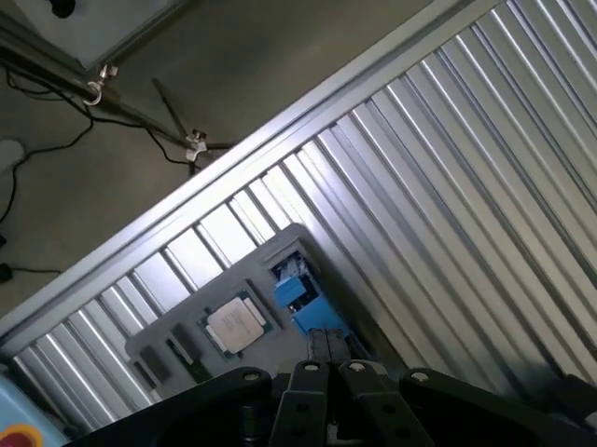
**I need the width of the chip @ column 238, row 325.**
The chip @ column 238, row 325 is approximately 4.7 centimeters in width.

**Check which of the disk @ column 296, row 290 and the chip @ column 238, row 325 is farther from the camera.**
Given the disk @ column 296, row 290 and the chip @ column 238, row 325, the farther one from the lens is the chip.

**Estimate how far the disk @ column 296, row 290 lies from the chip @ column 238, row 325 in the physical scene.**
The distance of the chip @ column 238, row 325 from the disk @ column 296, row 290 is about 16.8 centimeters.

